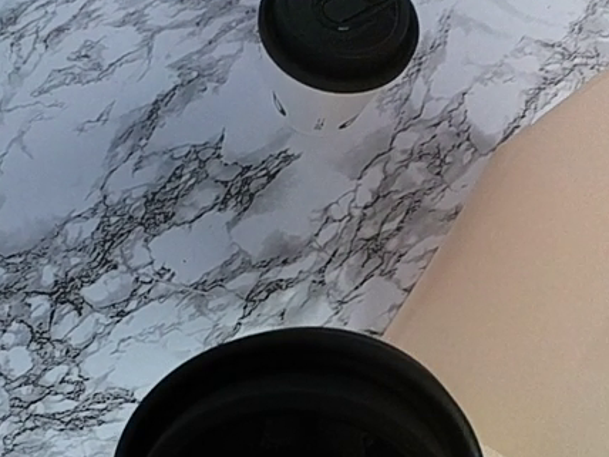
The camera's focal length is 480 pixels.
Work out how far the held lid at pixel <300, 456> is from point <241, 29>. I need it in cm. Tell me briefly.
Approximately 34.4 centimetres.
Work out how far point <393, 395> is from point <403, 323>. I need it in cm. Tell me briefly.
Approximately 23.6 centimetres.
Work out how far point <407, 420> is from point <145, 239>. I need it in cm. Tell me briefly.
Approximately 27.1 centimetres.
